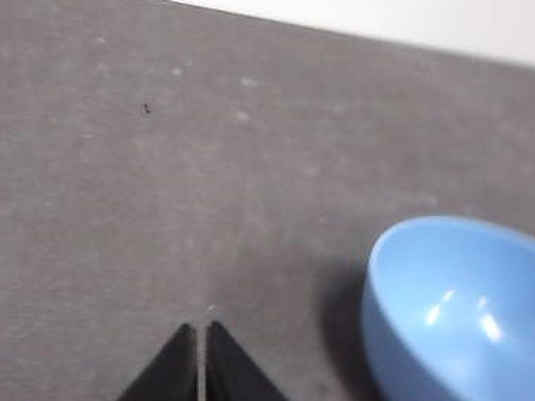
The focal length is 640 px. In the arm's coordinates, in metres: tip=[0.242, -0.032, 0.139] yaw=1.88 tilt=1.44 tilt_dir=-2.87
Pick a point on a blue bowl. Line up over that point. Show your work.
Blue bowl: at (510, 355)
Going straight down, the gripper lands: below the image
Gap right in the image ≈ 0.174 m
Gap up in the image ≈ 0.142 m
Image right, in the arm's axes = (cos(yaw), sin(yaw)) = (cos(1.88), sin(1.88)) = (-0.304, 0.953)
Image up, in the arm's axes = (-sin(yaw), cos(yaw)) = (-0.953, -0.304)
Move = gap right × image right + gap up × image up = 0.174 × (-0.304, 0.953) + 0.142 × (-0.953, -0.304) = (-0.188, 0.123) m
Target = tip + move = (0.242, -0.032) + (-0.188, 0.123) = (0.054, 0.091) m
Distance to move = √((-0.188)² + 0.123²) = 0.225 m
Already lined up (within 0.02 m)? 0.225 ≥ 0.02, so no
